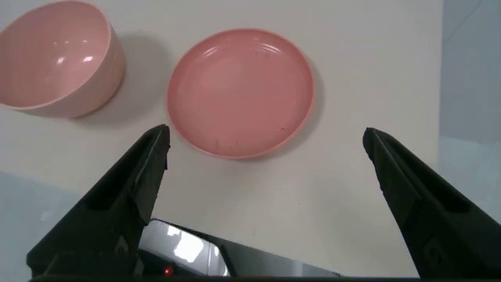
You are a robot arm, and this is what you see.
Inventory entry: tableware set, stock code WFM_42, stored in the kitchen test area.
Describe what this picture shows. A pink plate and a pink bowl sit on a white surface, seen from above between two black gripper fingers.
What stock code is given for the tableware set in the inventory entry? The stock code is WFM_42.
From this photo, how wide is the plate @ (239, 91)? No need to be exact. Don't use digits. eighteen centimetres
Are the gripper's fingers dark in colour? Yes, they are black
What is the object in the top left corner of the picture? A pink bowl
